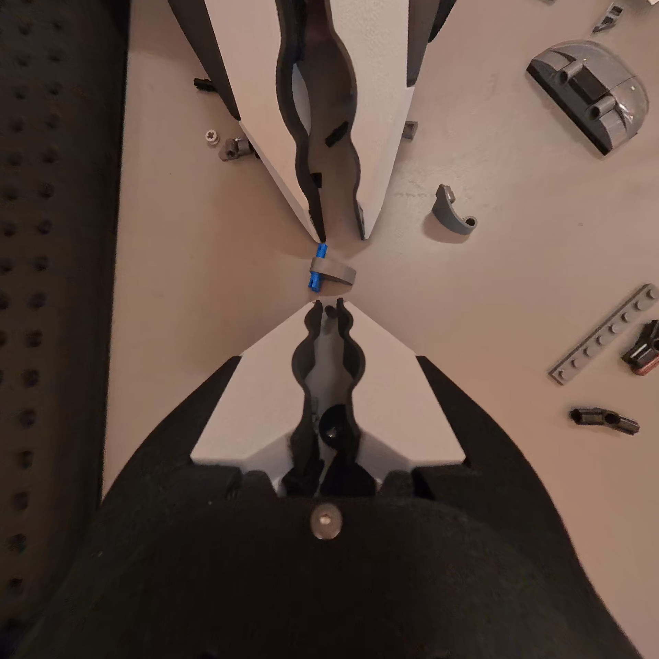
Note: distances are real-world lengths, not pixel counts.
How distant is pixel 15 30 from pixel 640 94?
0.362 meters

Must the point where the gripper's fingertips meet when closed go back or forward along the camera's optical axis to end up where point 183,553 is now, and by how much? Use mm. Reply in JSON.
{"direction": "back", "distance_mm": 107}

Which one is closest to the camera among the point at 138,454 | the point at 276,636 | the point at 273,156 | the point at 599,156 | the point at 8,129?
the point at 276,636

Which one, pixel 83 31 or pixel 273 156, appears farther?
pixel 83 31

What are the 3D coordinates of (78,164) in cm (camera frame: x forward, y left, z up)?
(16.6, 15.1, 9.9)

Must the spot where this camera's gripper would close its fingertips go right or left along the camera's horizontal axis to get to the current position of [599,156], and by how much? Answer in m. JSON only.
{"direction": "right", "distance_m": 0.141}

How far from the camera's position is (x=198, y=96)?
0.586 feet

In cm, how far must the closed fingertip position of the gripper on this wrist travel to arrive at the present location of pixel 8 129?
22.5

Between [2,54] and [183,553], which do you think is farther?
[2,54]

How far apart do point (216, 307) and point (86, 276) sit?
3.10 inches

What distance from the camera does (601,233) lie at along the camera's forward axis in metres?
0.142

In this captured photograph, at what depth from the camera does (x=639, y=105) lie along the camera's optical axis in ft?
0.450

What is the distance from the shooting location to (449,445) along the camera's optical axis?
0.067 m

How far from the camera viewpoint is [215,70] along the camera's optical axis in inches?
4.15

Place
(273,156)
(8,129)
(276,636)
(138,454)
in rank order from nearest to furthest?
(276,636) → (138,454) → (273,156) → (8,129)

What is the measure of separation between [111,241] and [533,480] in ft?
0.765

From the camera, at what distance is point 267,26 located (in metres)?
0.095

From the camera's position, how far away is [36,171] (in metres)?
0.164

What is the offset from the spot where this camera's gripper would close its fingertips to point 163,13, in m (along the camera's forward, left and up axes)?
(0.034, 0.112, 0.199)

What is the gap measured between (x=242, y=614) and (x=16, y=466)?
19.6 centimetres

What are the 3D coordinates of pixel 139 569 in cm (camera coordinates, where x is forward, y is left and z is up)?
(4.3, 3.0, -3.8)

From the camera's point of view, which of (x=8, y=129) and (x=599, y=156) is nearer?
(x=599, y=156)

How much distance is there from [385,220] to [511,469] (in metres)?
0.134

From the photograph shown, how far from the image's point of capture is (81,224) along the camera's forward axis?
0.164 meters

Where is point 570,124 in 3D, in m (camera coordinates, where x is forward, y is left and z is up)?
(0.148, -0.130, 0.110)

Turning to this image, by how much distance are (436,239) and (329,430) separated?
12.0cm

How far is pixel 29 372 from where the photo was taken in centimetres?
15.4
